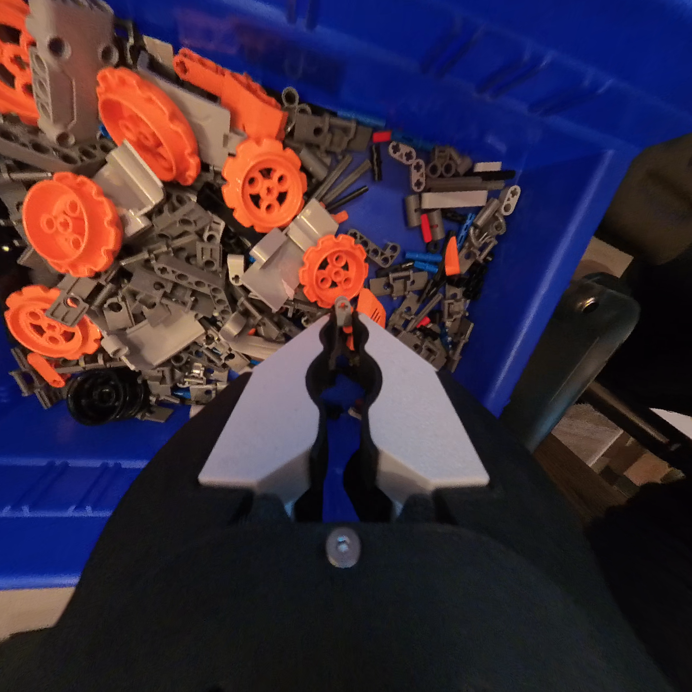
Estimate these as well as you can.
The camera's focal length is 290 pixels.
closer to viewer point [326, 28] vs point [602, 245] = Point [326, 28].
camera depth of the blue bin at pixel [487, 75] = 10.0 cm.
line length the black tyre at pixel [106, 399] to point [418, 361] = 17.1 cm.
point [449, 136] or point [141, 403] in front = Point [449, 136].
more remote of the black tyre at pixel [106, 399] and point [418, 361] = The black tyre at pixel [106, 399].
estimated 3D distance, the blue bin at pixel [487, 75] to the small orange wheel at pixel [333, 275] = 9.6 cm.
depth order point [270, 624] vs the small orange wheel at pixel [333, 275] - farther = The small orange wheel at pixel [333, 275].
